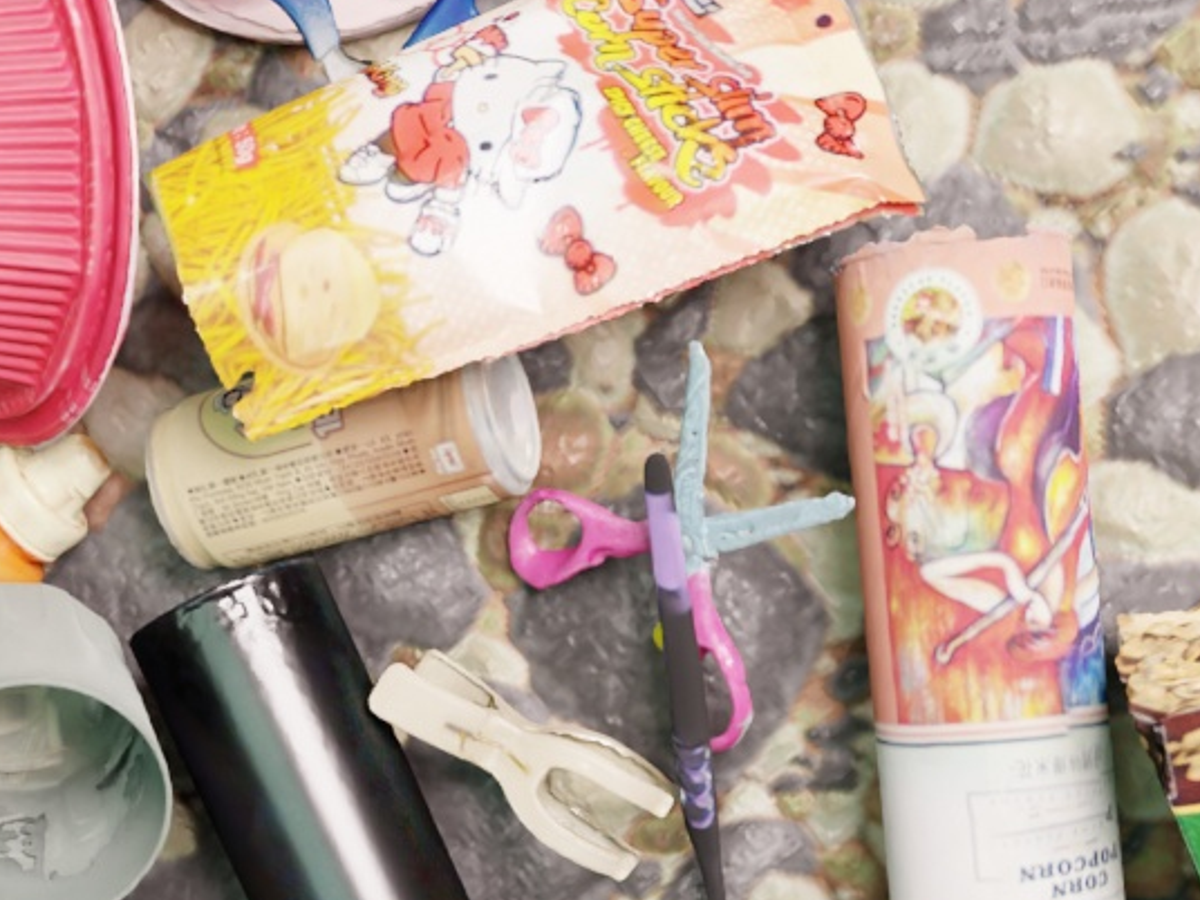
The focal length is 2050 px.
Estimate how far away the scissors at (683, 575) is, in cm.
63.3
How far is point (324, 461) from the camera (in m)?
0.629
